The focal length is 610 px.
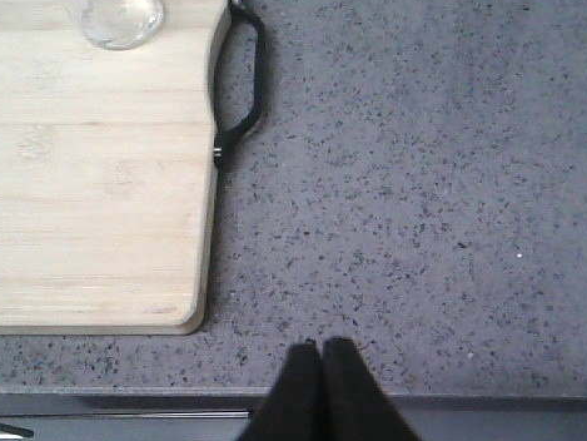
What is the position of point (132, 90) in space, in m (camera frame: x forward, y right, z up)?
(0.312, -0.080, 0.065)

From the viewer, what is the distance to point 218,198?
0.302 m

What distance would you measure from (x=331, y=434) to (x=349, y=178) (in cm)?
21.6

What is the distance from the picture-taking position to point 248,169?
0.307 m

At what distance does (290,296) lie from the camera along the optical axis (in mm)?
275

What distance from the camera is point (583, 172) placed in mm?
291

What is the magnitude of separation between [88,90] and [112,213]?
7.3 cm

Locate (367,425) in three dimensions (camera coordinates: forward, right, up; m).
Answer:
(0.084, 0.010, -0.028)

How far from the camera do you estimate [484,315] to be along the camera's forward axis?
0.868 feet

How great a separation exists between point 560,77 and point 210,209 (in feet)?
0.636

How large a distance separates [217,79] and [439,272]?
0.518ft

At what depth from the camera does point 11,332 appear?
10.77 inches

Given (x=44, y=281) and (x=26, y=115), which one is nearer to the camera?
(x=44, y=281)

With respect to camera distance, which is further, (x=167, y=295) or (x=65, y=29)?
(x=65, y=29)

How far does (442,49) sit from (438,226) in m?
0.107

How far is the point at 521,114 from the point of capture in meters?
0.308

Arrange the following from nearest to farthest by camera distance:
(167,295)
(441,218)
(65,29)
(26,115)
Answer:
(167,295), (441,218), (26,115), (65,29)

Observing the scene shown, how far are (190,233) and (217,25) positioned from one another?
4.80 inches

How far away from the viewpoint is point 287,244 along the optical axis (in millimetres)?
287

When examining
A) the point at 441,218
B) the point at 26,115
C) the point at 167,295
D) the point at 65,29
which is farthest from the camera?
the point at 65,29

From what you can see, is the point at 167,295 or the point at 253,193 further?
the point at 253,193

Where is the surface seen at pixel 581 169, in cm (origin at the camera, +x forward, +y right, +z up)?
(29.2, 14.0, 2.5)

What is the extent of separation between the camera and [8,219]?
284 millimetres
